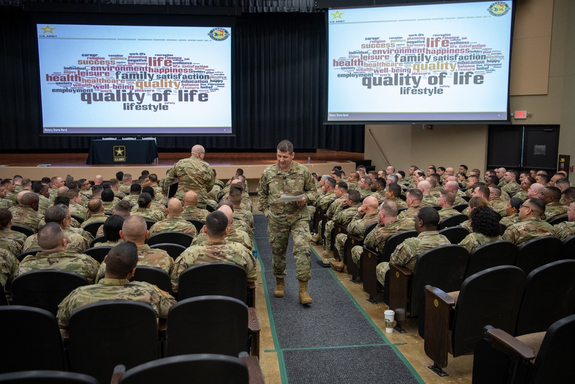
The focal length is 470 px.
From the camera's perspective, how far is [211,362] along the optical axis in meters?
1.56

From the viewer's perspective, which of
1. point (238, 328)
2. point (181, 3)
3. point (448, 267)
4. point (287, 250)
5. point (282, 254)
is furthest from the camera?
point (181, 3)

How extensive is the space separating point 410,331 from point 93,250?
2.68 metres

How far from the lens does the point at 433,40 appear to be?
37.9ft

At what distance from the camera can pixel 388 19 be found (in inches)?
463

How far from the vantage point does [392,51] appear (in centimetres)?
1184

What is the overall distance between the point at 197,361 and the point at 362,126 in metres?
15.7

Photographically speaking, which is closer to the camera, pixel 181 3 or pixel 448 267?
pixel 448 267

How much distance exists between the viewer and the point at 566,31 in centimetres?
1084

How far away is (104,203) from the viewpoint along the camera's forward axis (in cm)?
621

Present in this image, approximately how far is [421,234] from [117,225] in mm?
2498

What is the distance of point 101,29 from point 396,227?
10.7 metres

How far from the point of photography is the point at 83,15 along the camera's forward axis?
12.1 metres

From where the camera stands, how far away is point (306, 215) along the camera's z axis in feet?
15.7

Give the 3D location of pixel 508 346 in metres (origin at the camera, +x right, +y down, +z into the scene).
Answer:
(1.06, 0.74, 2.24)

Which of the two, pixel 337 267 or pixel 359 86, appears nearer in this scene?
pixel 337 267

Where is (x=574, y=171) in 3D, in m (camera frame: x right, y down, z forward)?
(6.41, -0.45, 10.41)

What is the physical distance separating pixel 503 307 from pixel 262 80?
14.3 meters

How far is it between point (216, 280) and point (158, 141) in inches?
574

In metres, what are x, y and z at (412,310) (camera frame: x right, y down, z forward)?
(1.02, 0.97, 3.81)

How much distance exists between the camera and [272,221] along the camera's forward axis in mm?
4824

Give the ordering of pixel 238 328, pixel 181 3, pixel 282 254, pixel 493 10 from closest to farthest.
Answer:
pixel 238 328
pixel 282 254
pixel 493 10
pixel 181 3

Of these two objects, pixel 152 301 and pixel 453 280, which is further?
pixel 453 280
